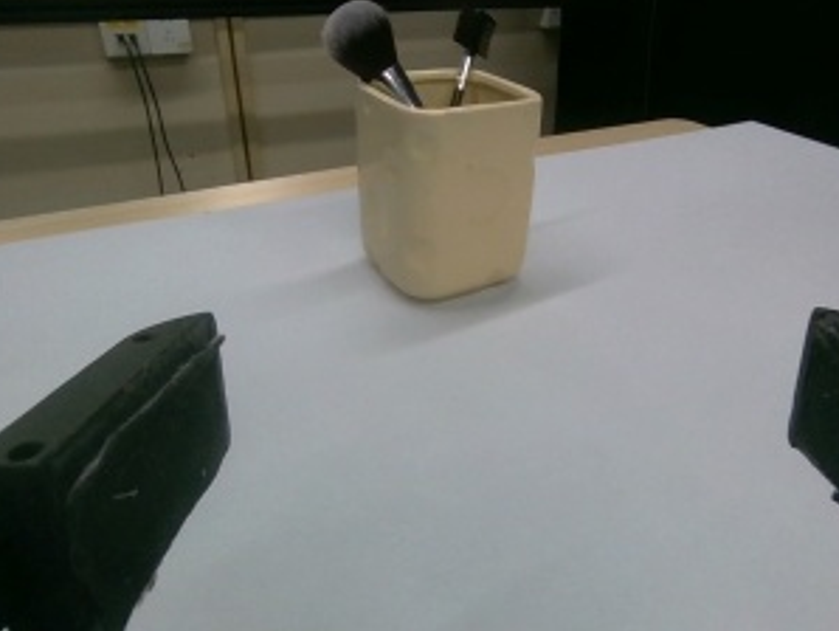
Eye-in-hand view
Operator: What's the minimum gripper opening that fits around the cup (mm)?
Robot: 96 millimeters
